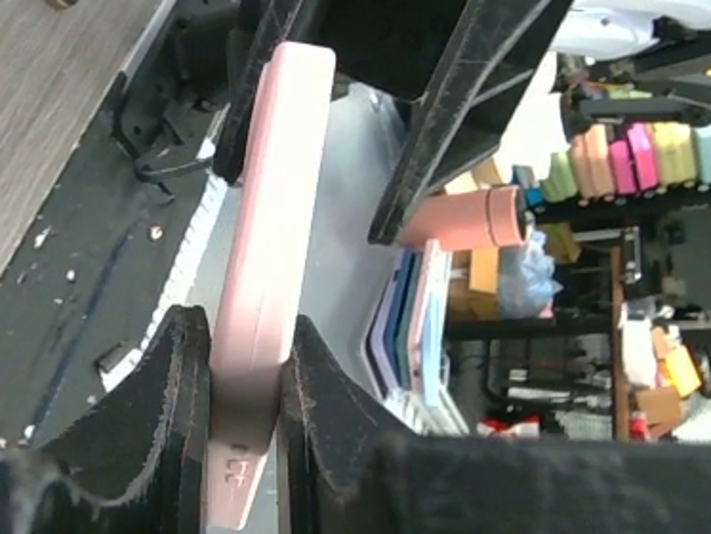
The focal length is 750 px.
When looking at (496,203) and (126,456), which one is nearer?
(126,456)

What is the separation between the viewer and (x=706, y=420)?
4.28 meters

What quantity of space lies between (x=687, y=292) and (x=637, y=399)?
191.0 cm

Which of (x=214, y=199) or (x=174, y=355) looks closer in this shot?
(x=174, y=355)

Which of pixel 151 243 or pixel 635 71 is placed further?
pixel 635 71

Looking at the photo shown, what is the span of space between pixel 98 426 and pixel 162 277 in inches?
15.73

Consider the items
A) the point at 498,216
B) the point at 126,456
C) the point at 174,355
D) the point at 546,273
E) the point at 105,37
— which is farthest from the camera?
the point at 546,273

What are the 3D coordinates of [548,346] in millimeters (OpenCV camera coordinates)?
(968, 398, 4011)

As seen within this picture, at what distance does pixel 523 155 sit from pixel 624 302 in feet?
6.31

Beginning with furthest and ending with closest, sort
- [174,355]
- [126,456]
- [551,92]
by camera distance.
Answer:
[551,92] → [174,355] → [126,456]

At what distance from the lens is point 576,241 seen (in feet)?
14.99

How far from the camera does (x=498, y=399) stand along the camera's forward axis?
13.437ft

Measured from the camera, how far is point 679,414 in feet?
9.52

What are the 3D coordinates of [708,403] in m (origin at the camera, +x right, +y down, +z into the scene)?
(1.866, 0.721, 4.303)

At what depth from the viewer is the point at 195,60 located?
0.48 m

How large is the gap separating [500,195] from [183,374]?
735mm

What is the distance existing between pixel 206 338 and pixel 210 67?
391 mm

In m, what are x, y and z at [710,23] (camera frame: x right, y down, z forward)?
(0.214, -0.149, 0.476)

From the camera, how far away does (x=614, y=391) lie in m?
2.80

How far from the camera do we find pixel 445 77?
16.7cm

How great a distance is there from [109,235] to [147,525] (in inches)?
15.24

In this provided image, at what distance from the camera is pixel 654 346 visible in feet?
9.61

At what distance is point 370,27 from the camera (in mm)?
208
